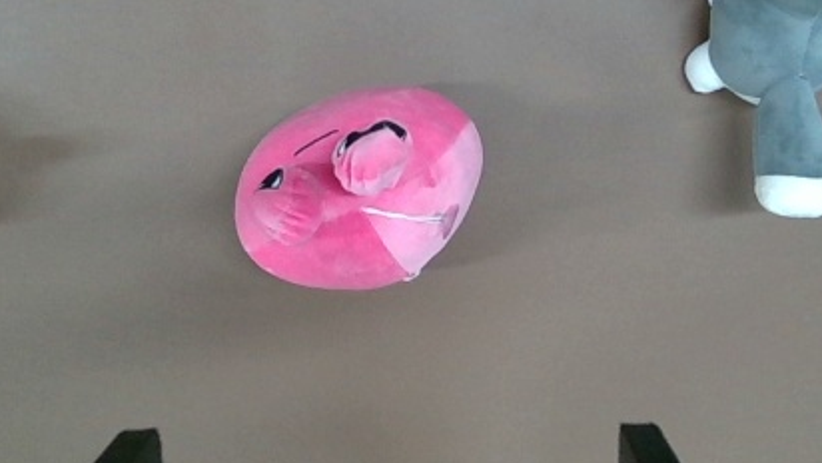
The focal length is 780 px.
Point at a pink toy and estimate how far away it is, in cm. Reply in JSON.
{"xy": [352, 194], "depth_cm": 49.3}
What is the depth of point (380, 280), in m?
0.55
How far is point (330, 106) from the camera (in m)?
0.56
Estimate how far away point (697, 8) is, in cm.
62.6
